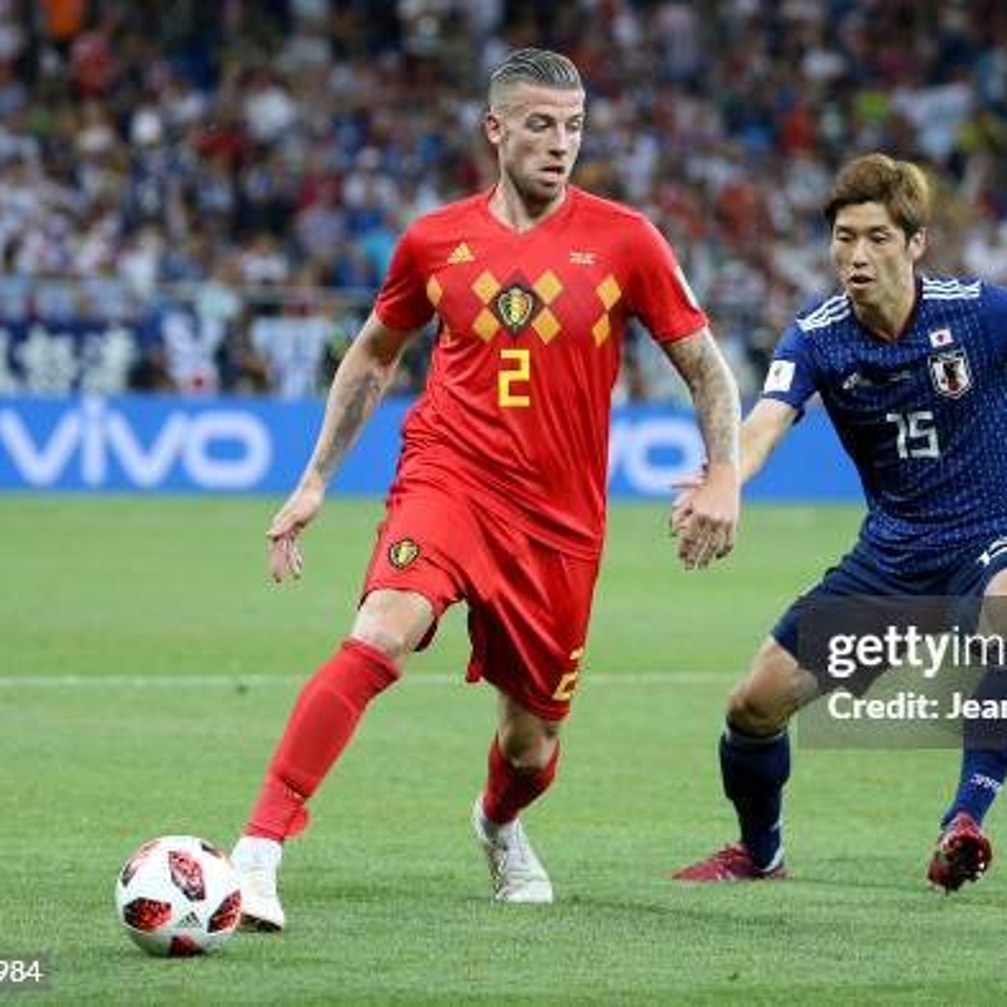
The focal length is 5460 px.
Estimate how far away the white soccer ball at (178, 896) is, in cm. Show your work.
Edges: (114, 896), (241, 896)
True size ≈ 29.9 cm
Size in pixels = 241 − 114 = 127 px
Distance from the camera = focal length × true size ÷ size in pixels = 5460 × 29.9 ÷ 127 = 1285.5 cm
